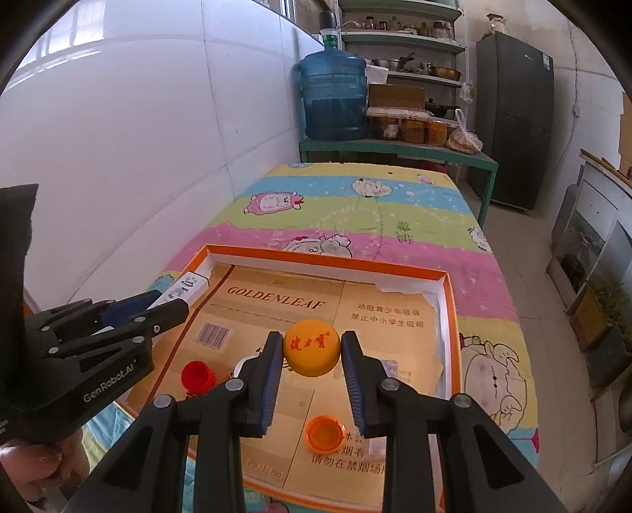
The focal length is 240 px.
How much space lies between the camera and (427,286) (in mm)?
246

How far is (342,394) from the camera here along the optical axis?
180mm

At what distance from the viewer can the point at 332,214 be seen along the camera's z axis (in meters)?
0.405

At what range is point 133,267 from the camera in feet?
0.933

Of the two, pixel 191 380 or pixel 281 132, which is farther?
pixel 281 132

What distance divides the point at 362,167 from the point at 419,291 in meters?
0.469

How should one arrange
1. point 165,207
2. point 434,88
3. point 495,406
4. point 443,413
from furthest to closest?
point 434,88 > point 165,207 > point 495,406 > point 443,413

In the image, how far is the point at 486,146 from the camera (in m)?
1.324

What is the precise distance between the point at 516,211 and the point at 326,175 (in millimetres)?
1955

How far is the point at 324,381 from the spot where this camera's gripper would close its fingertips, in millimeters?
80

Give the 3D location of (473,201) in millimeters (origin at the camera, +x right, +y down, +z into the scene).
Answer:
(1292, -603, 1581)

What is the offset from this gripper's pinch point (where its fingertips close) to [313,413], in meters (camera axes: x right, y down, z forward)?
(-0.001, 0.073, 0.042)

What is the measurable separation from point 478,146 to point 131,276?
1146mm

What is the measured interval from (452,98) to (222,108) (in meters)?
2.076

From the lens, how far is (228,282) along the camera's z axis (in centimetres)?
29.3

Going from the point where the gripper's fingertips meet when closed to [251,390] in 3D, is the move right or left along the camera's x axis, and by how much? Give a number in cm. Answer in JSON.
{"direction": "left", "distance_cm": 2.3}

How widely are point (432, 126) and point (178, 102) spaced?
0.905m

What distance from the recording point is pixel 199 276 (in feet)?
0.651

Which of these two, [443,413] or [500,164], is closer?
[443,413]

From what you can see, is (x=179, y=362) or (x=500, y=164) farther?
(x=500, y=164)

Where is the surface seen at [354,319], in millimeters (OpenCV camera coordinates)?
(41, 43, 238)

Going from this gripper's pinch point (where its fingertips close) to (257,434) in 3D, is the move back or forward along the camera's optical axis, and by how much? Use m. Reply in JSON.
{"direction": "back", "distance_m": 0.065}

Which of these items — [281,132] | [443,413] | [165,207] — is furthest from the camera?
[281,132]

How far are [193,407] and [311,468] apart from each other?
4.93 inches

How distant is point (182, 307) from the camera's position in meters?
0.159

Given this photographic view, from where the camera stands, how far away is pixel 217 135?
416 millimetres

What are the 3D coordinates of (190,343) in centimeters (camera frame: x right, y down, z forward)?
(-12.8, 7.0, 22.2)
